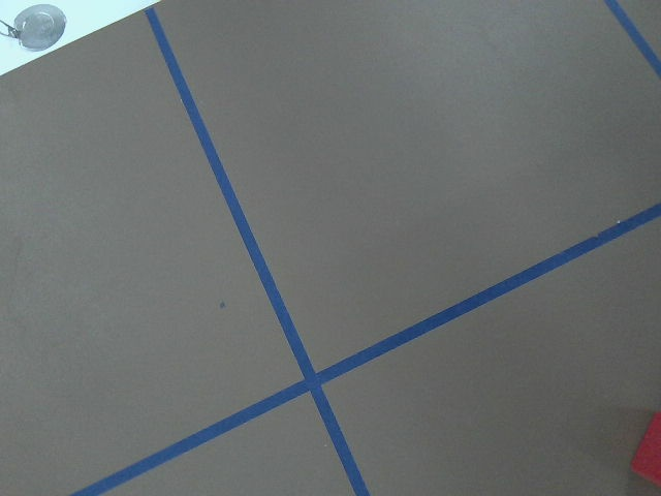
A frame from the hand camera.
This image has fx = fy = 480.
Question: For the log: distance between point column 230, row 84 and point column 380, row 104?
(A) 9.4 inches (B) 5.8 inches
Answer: B

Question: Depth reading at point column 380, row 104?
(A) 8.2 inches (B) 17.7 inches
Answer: B

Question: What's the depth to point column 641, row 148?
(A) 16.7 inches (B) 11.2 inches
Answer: A

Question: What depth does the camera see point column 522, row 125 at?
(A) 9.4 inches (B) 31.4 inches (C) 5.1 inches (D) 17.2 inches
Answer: D

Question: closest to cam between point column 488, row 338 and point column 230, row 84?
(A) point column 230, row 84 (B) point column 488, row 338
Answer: B

